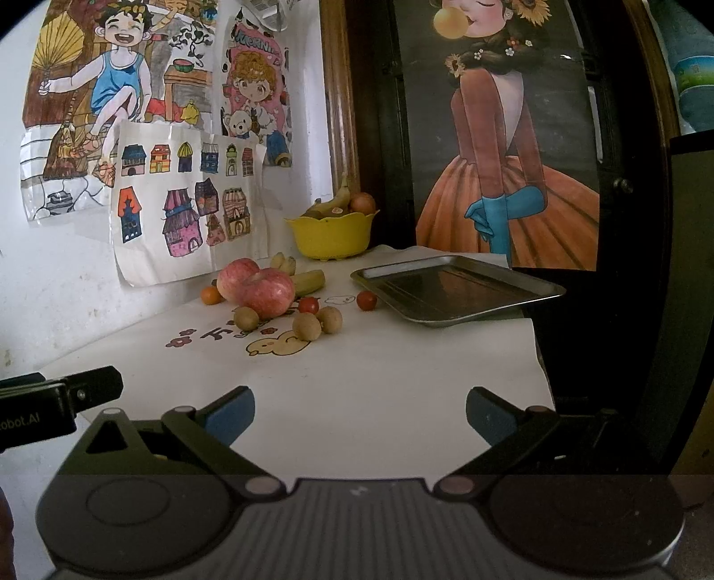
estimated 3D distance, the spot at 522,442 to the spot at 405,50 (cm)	116.5
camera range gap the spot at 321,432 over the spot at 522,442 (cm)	12.1
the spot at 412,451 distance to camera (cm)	16.6
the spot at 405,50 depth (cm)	82.5
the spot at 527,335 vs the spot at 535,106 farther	spot at 535,106
